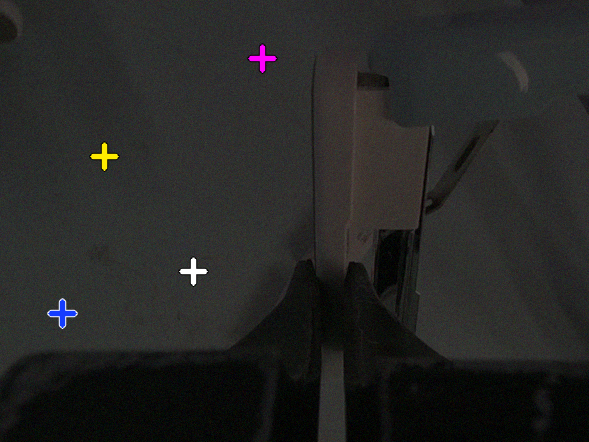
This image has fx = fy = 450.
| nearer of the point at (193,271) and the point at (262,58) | the point at (193,271) |
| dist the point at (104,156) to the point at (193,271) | 3.3 inches |
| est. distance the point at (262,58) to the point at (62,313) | 8.7 inches |
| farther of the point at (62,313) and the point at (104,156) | the point at (104,156) |
